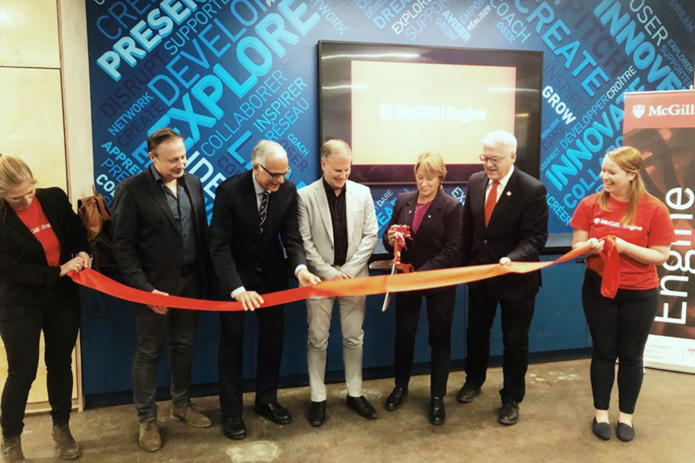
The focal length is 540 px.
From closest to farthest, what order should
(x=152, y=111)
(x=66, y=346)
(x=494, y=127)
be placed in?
(x=66, y=346) < (x=152, y=111) < (x=494, y=127)

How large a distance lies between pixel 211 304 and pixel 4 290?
94cm

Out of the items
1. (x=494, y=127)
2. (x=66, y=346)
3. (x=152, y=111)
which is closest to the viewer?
(x=66, y=346)

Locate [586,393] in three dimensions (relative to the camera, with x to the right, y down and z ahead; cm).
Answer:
(160, 109, 359)

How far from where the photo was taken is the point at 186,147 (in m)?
3.75

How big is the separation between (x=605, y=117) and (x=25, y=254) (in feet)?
14.3

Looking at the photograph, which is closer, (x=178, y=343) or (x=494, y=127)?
(x=178, y=343)

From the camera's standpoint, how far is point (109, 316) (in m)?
3.37

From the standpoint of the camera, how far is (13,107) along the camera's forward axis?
9.93 feet

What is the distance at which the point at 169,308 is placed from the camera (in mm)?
2963

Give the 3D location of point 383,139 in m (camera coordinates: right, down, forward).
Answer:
(0.27, -0.71, 4.11)

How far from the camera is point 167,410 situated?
3.39 m

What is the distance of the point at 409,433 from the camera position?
3029 mm

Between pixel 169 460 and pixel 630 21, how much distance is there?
473 centimetres

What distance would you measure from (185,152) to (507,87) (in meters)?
2.59

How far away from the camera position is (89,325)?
11.0ft

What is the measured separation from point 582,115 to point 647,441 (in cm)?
264

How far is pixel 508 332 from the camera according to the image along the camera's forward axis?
10.3 ft

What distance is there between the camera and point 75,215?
2.75 m

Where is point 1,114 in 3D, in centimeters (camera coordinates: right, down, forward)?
(-194, -65, 301)

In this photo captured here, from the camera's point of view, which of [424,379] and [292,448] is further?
[424,379]

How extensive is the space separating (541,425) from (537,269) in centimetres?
93

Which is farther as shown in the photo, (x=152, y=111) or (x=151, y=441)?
(x=152, y=111)
